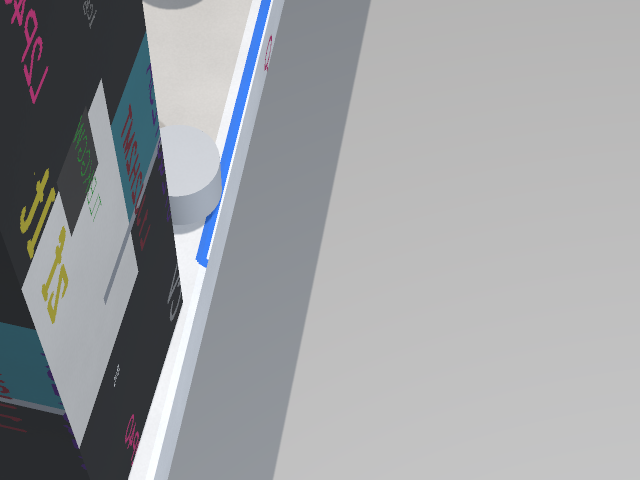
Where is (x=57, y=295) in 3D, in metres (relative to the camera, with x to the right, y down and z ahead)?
(-0.052, 0.011, 0.269)

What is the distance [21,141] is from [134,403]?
155mm

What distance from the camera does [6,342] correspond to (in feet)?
0.88

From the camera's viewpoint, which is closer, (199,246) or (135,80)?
(135,80)

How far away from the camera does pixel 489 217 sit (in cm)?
131.3

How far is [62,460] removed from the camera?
32.6 centimetres

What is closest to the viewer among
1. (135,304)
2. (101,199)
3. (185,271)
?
(101,199)

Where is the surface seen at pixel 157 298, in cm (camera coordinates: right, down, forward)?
(-4.4, 1.6, 37.0)

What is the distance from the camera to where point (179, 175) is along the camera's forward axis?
0.41m

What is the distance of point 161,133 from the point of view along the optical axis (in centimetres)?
42.0

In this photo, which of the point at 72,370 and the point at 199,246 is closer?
the point at 72,370

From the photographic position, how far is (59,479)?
34.0 cm

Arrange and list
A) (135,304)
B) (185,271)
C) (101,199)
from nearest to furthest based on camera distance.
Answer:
(101,199) < (135,304) < (185,271)

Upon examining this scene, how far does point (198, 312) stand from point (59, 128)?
0.582 ft

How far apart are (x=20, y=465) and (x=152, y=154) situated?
8.5 cm

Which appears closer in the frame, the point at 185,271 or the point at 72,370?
the point at 72,370

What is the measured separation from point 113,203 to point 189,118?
14.9 centimetres

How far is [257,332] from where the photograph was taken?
1.25 m

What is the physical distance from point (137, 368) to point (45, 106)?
140 millimetres

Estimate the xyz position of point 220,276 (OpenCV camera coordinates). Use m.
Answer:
(-0.093, 0.034, 1.274)

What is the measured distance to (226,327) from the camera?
49.14 inches

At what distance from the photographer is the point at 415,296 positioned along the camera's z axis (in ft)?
4.16

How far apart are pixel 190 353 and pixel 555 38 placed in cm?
107.3
